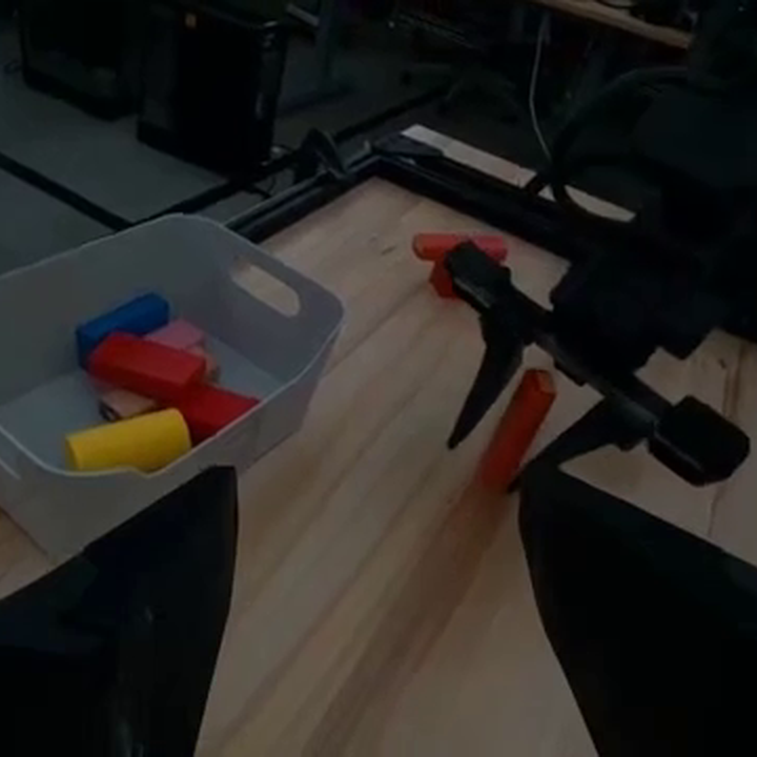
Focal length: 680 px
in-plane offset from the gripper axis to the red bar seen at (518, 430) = 10.1 centimetres to the right, 10.2 centimetres down
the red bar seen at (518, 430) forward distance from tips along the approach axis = 26.3 centimetres
